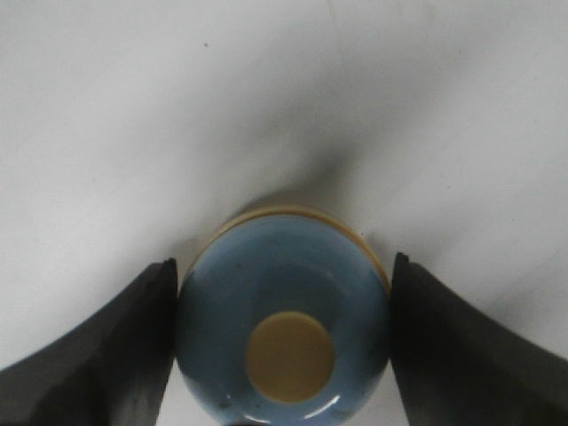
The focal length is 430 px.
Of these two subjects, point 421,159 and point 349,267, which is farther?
point 421,159

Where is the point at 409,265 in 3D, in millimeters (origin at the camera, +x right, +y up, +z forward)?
(32, -18, 110)

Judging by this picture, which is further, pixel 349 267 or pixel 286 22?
pixel 286 22

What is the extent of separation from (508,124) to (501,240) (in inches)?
1.60

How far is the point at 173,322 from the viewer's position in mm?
113

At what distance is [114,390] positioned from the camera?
8.1cm

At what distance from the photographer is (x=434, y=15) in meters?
0.152

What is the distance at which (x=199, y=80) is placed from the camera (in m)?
0.148

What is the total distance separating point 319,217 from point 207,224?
0.038 metres

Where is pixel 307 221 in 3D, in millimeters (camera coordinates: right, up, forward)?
(6, -7, 114)

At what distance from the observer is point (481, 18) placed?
0.153 m

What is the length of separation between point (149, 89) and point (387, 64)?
82 mm

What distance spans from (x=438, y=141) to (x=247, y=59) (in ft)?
0.237

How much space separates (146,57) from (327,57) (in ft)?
0.200

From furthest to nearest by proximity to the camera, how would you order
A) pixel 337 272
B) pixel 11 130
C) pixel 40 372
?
pixel 11 130, pixel 337 272, pixel 40 372

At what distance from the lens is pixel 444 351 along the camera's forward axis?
87mm

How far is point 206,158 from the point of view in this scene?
14.9 cm

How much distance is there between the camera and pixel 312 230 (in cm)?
11.1

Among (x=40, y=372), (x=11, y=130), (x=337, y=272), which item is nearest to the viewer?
(x=40, y=372)

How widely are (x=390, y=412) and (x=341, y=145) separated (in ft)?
0.308

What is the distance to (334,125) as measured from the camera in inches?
5.94

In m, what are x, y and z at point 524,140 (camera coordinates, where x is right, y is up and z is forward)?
(0.084, 0.018, 0.154)

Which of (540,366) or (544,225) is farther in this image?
(544,225)
